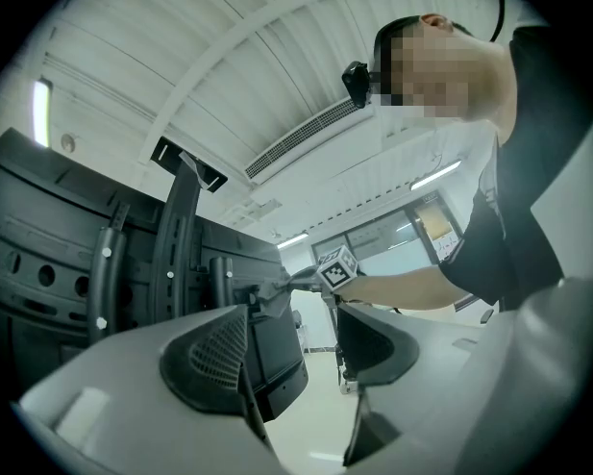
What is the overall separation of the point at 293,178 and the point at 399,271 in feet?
10.21

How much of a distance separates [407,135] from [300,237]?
8.447 feet

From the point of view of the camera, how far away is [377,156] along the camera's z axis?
163.6cm

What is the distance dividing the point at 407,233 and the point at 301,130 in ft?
10.99

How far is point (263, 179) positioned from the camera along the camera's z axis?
1.54 metres

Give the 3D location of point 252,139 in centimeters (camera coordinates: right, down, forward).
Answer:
(-47.0, -104.5, 134.0)

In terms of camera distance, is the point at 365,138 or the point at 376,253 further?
the point at 376,253

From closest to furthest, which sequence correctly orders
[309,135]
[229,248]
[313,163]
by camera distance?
[229,248], [309,135], [313,163]

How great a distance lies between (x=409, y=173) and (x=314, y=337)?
4.26m

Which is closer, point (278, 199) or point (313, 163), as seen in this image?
point (313, 163)

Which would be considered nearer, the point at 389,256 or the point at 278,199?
the point at 278,199

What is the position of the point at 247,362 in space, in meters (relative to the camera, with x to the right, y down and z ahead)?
(-0.145, 0.378, 0.343)

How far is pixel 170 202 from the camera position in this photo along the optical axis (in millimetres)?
260

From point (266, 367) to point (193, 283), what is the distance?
1.268 feet

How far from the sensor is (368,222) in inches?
139.38

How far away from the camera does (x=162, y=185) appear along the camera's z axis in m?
1.41

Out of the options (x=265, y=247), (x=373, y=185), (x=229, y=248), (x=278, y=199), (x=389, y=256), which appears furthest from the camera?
(x=389, y=256)

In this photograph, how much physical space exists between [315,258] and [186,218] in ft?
12.25

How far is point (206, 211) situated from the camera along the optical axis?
2.09 meters

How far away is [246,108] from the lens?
1026mm

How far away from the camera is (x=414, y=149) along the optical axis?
1832mm

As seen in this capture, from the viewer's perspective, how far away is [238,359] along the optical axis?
0.233 ft

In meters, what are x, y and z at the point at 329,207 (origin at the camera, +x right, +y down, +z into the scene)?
(0.702, -0.652, 3.040)
